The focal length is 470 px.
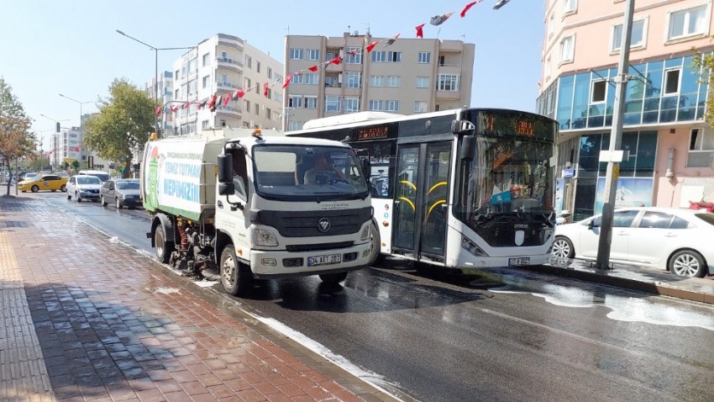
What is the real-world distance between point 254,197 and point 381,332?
8.46 feet

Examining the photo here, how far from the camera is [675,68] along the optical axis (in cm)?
2544

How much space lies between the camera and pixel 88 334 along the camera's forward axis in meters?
5.08

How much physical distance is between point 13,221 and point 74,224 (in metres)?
2.10

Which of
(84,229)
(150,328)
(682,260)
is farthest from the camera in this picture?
(84,229)

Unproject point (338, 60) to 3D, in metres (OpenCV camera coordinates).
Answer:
(-0.59, -4.54, 15.33)

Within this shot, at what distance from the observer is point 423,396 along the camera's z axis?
4.25 metres

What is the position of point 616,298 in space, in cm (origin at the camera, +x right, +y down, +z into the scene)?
(469, 177, 853)

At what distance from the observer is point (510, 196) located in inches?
339

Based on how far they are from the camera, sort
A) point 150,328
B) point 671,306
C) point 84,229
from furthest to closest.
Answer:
point 84,229 → point 671,306 → point 150,328

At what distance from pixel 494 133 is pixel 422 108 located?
154ft

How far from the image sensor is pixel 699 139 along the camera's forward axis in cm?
2553

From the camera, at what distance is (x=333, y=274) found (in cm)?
822

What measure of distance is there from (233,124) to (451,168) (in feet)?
183

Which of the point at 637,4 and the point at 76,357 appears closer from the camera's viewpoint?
the point at 76,357

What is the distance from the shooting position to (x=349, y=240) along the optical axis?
7.31 meters

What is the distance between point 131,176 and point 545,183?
5876cm

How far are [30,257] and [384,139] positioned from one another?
7545 millimetres

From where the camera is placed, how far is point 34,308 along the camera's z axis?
19.5 feet

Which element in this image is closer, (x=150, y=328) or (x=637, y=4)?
(x=150, y=328)

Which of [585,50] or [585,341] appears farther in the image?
[585,50]

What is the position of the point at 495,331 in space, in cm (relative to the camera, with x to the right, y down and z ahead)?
(182, 172, 622)

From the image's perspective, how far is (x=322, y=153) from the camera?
7574mm
